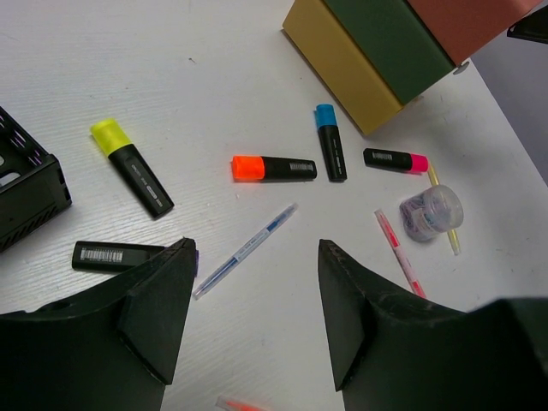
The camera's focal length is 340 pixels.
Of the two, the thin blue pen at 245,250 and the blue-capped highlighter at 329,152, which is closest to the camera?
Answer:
The thin blue pen.
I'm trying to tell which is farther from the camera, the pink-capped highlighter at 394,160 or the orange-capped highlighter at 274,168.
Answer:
The pink-capped highlighter.
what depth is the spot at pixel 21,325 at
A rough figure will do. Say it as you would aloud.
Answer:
Forty-six millimetres.
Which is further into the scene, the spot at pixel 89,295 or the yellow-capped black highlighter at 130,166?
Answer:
The yellow-capped black highlighter at 130,166.
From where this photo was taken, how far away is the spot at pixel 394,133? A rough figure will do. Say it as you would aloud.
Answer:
Five hundred six millimetres.
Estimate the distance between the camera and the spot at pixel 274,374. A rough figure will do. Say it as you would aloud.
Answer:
Three hundred twenty-four millimetres.
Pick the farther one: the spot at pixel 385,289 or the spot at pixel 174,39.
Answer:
The spot at pixel 174,39.
